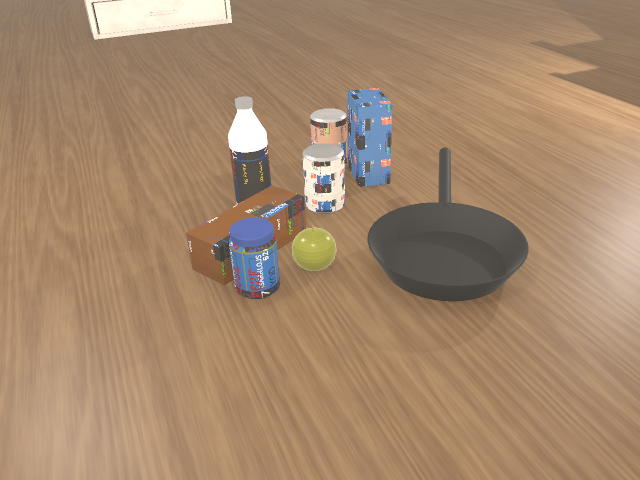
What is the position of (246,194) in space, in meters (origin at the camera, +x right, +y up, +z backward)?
(-0.132, 0.082, -1.068)

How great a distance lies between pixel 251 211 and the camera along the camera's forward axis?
0.954 meters

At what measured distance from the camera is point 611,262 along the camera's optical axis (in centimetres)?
91.5

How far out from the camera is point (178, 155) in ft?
4.377

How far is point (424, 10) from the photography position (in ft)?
8.506

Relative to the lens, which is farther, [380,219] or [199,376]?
[380,219]

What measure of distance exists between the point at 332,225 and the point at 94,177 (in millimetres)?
549

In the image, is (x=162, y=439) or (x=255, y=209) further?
(x=255, y=209)

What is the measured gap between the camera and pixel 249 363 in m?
0.756

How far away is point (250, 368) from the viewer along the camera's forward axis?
29.46 inches

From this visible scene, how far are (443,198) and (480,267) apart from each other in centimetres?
15.8

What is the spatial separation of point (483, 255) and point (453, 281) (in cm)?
9.0

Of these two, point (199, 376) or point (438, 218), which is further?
point (438, 218)

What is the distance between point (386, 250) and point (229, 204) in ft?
1.101

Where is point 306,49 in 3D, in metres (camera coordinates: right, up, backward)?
(-0.048, 0.672, -2.095)

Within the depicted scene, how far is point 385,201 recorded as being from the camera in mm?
1112

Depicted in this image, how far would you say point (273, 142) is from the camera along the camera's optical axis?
1.378 metres
